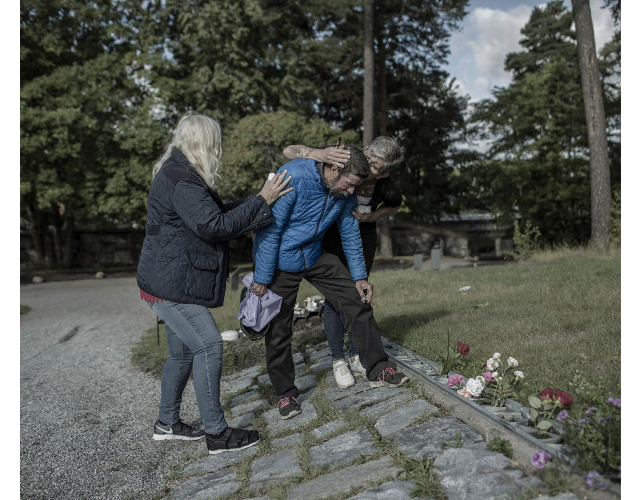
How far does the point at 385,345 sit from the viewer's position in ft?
15.1

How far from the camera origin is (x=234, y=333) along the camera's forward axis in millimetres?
6297

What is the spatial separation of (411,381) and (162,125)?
58.7 feet

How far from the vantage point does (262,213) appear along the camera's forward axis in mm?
3184

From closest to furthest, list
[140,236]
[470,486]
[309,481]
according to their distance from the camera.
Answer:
[470,486]
[309,481]
[140,236]

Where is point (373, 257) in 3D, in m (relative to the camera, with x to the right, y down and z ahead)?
(0.47, 0.07, 4.29)

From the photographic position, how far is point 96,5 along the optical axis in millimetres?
18281

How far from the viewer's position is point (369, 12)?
53.5 ft

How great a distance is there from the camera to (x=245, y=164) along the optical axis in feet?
50.3

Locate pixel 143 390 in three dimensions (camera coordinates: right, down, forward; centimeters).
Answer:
(-189, 150, 515)

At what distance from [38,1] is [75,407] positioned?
56.4 feet

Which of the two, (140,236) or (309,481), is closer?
(309,481)

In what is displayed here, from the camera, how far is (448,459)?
254 cm

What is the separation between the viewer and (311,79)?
66.9ft

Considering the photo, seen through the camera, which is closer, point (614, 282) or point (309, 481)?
point (309, 481)

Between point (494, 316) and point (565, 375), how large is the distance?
74.9 inches

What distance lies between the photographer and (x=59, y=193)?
1672cm

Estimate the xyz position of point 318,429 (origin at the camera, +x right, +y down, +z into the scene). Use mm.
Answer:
(-10, 1238, 3314)

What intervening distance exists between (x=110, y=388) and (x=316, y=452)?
126 inches

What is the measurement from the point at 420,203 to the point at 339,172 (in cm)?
2187

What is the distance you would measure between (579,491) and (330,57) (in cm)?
1840

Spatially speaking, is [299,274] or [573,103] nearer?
[299,274]

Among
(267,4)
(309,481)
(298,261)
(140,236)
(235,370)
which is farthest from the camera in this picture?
(140,236)
